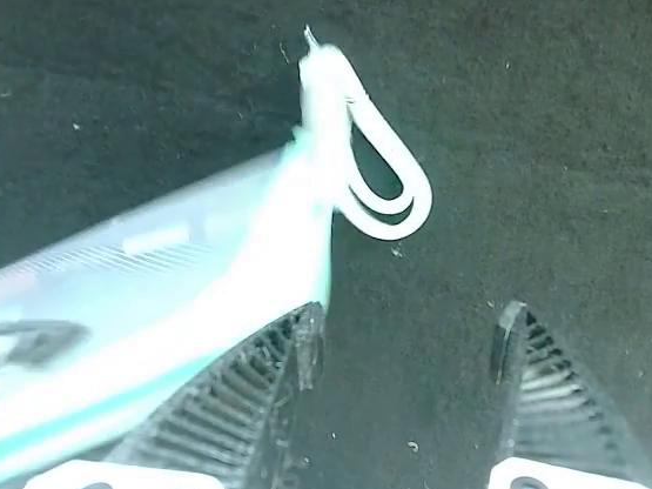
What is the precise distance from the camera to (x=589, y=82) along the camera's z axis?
0.237 metres

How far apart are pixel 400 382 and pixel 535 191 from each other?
10.7cm

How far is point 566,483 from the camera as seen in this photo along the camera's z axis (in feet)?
0.249

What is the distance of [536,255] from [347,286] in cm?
8.6

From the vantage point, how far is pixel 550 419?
0.308 feet

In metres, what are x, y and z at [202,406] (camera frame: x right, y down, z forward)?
(-0.021, 0.028, 0.094)

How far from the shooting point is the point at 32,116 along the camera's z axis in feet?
0.830

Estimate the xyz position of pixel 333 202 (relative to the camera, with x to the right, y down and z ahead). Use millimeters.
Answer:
(3, -19, 241)

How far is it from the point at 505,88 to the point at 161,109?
6.26 inches

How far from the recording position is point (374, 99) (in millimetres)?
247

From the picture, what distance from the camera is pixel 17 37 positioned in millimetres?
254

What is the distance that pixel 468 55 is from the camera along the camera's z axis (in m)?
0.244

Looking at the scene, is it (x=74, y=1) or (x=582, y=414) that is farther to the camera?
(x=74, y=1)

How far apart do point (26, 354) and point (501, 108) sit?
22.8 centimetres

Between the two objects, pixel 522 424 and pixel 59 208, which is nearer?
pixel 522 424

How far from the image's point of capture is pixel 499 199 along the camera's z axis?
24.1 centimetres

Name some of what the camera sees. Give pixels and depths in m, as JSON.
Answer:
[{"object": "pouch", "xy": [169, 292], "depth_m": 0.221}]
